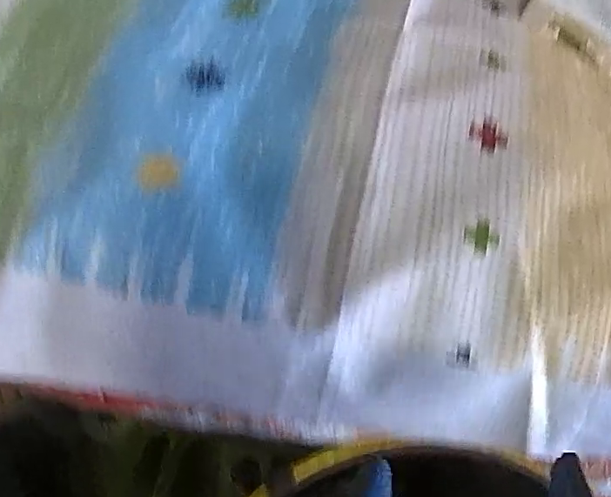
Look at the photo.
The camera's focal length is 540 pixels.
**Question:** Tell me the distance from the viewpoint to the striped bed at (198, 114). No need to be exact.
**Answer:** It's roughly 24 centimeters from the lens.

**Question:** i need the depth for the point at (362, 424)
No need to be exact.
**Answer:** It's 22 centimeters away.

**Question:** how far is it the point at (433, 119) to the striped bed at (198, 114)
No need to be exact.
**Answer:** Best guess: 11 centimeters.

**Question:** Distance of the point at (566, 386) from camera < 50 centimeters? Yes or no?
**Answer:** Yes

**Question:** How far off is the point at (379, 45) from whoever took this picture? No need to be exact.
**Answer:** Maybe 27 centimeters.

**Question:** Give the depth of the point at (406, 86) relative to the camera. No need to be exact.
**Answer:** Roughly 26 centimeters from the viewpoint.

